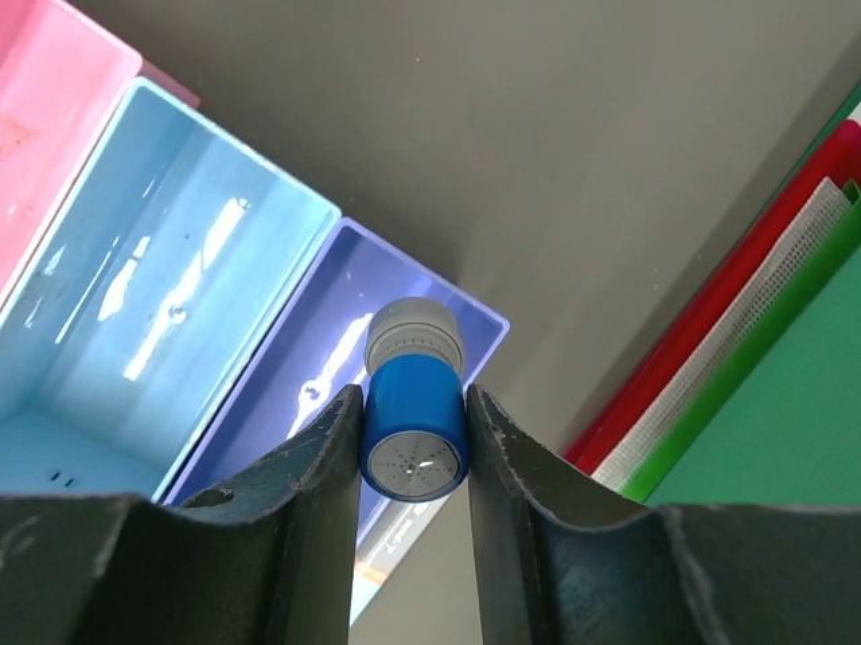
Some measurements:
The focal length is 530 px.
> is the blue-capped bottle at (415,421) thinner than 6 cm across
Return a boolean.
true
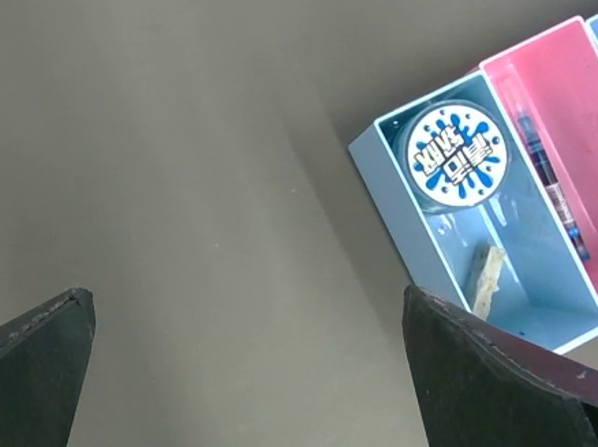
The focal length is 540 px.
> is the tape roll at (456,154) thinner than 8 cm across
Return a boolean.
true
